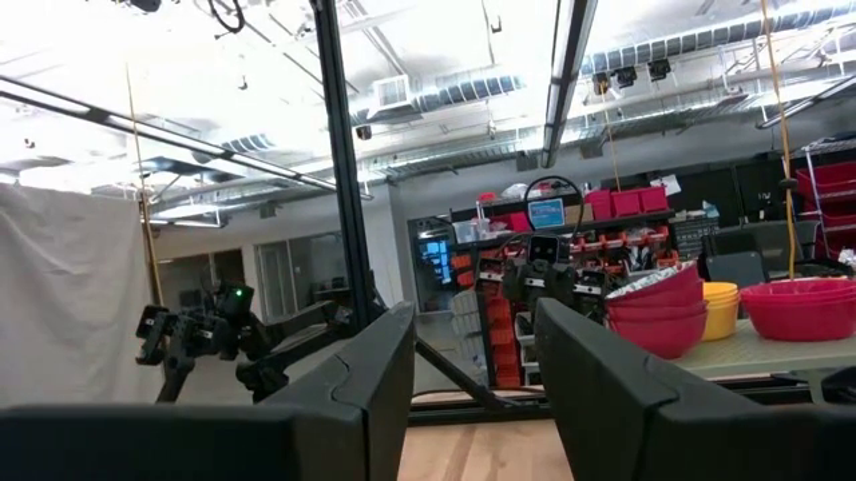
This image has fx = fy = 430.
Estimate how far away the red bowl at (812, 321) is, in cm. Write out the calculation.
Actual size ≈ 4.4 cm
Edge pixels: (799, 305), (800, 342)
Size in pixels = √((800 - 799)² + (342 - 305)²) = 37 px
Depth = focal length × actual size / size in pixels = 430 × 4.4 / 37 = 51.1 cm
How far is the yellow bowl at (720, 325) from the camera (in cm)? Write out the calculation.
Actual size ≈ 4.5 cm
Edge pixels: (718, 338), (723, 305)
Size in pixels = √((723 - 718)² + (338 - 305)²) = 33 px
Depth = focal length × actual size / size in pixels = 430 × 4.5 / 33 = 58.6 cm
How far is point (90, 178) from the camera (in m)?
3.853
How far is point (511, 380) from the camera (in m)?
2.542
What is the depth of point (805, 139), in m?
3.982
